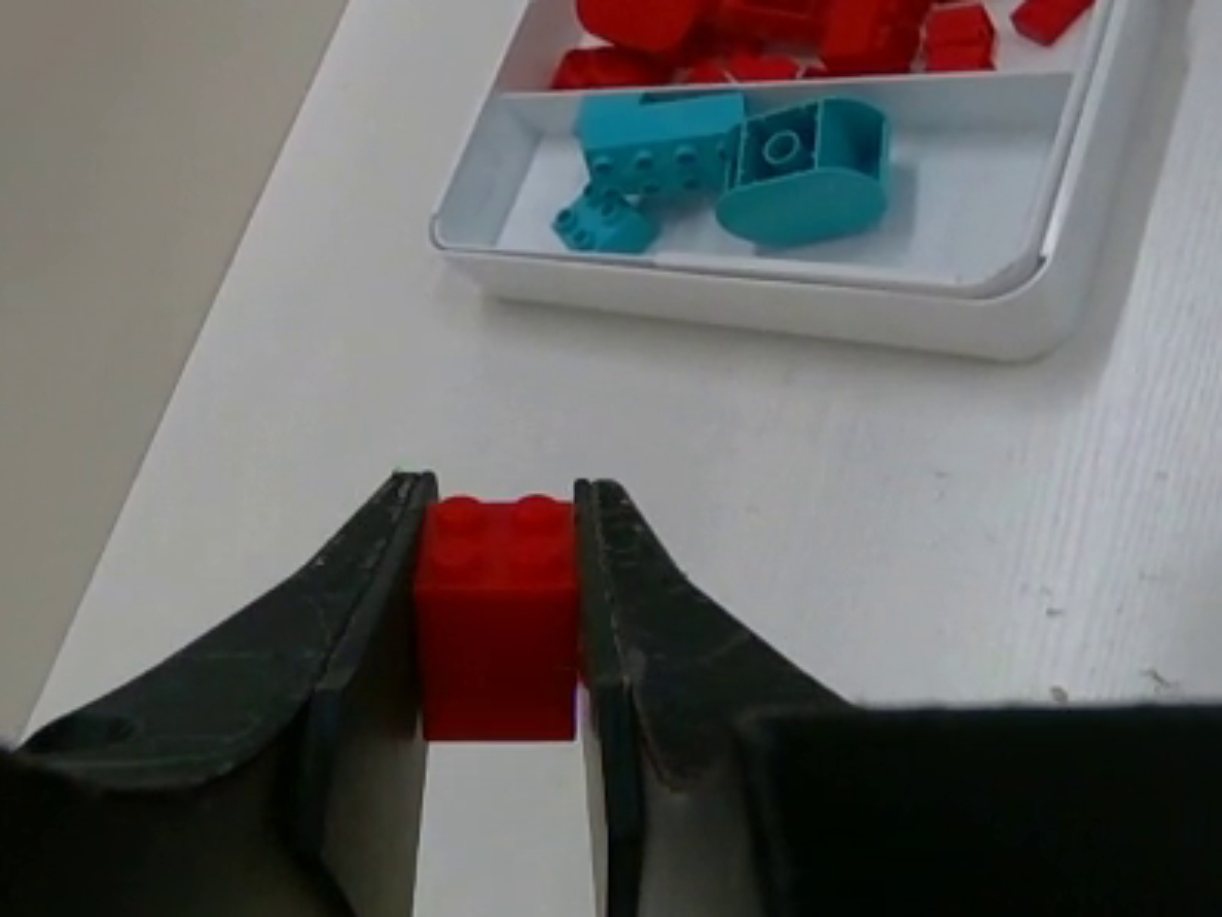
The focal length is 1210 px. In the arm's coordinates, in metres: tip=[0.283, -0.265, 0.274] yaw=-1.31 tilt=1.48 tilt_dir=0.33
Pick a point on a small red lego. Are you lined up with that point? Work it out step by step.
Small red lego: at (492, 631)
Where the gripper would land if it went straight down: (1075, 844)
Offset right in the image ≈ 0.012 m, after correcting for the viewing angle (in raw pixels, the point is left of the landing spot)
Offset up in the image ≈ -0.024 m, after correcting for the viewing angle (in raw pixels, the point is above the landing spot)
Image right, in the arm's axes = (cos(yaw), sin(yaw)) = (cos(-1.31), sin(-1.31)) = (0.258, -0.966)
Image up, in the arm's axes = (-sin(yaw), cos(yaw)) = (0.966, 0.258)
Move = offset right * image right + offset up * image up = 0.012 * (0.258, -0.966) + (-0.024) * (0.966, 0.258) = (-0.020, -0.018) m
New position = tip + move = (0.283, -0.265) + (-0.020, -0.018) = (0.263, -0.283) m
Length of the move = sqrt((-0.020)^2 + (-0.018)^2) = 0.027 m
Lined up (within 0.02 m)? 0.027 >= 0.02, so no
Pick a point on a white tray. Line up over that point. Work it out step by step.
White tray: at (1087, 251)
Where the gripper would land if it went straight down: (1075, 844)
Offset right in the image ≈ 0.047 m
Offset up in the image ≈ 0.173 m
Image right, in the arm's axes = (cos(yaw), sin(yaw)) = (cos(-1.31), sin(-1.31)) = (0.258, -0.966)
Image up, in the arm's axes = (-sin(yaw), cos(yaw)) = (0.966, 0.258)
Move = offset right * image right + offset up * image up = 0.047 * (0.258, -0.966) + 0.173 * (0.966, 0.258) = (0.179, -0.001) m
New position = tip + move = (0.283, -0.265) + (0.179, -0.001) = (0.462, -0.266) m
Length of the move = sqrt(0.179^2 + (-0.001)^2) = 0.179 m
Lined up already (within 0.02 m)? 0.179 >= 0.02, so no
